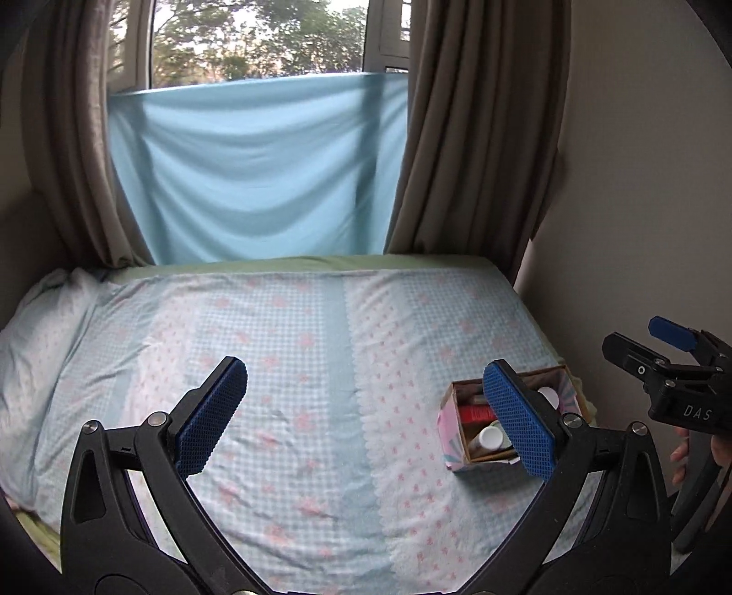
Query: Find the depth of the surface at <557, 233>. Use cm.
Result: 84 centimeters
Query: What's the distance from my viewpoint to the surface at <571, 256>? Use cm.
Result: 78 centimeters
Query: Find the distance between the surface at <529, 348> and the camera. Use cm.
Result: 69 centimeters
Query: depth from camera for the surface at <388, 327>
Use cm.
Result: 73 centimeters
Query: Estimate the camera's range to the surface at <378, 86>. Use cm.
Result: 82 centimeters
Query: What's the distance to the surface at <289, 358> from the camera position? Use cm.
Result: 64 centimeters
